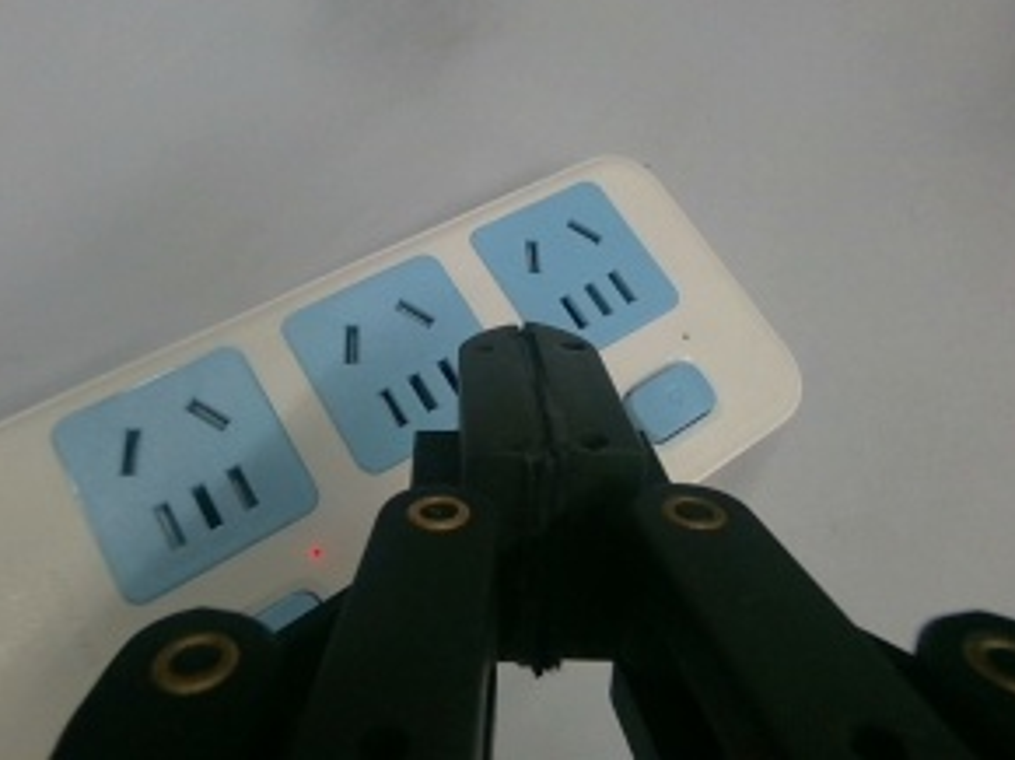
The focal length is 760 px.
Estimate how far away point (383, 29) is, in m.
0.216
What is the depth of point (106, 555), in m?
0.121
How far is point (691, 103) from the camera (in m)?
0.225
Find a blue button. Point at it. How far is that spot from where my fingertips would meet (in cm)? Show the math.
Where the fingertips would meet: at (516, 390), depth ≈ 11.4 cm
Blue button: at (670, 401), depth ≈ 15.0 cm
Ahead = object depth − fingertip depth = 15.0 − 11.4 = 3.6 cm
Right of the fingertips ≈ 3.3 cm
Down from the fingertips ≈ 0.4 cm
Straight-line distance = √(ahead² + right² + down²) = √(3.6² + 3.3² + 0.4²) = 4.9 cm
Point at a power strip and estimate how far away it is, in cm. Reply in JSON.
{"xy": [180, 488], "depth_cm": 12.6}
